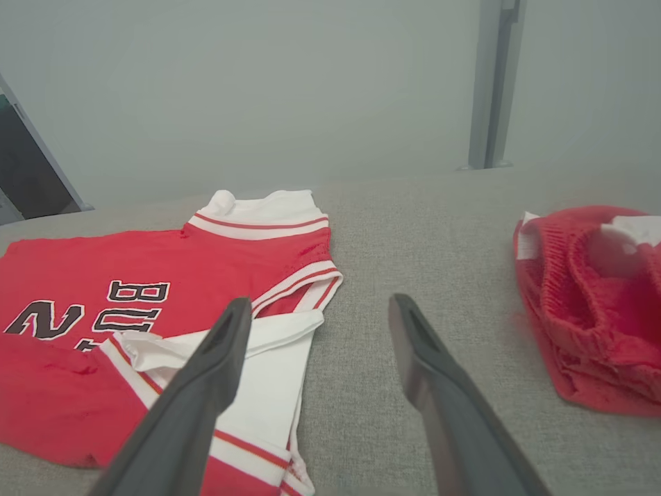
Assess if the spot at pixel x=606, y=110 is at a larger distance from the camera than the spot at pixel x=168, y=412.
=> Yes.
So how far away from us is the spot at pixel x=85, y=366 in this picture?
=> About 23.1 centimeters.
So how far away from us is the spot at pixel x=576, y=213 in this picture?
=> About 21.8 centimeters.
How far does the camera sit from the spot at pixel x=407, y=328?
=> About 9.2 centimeters.
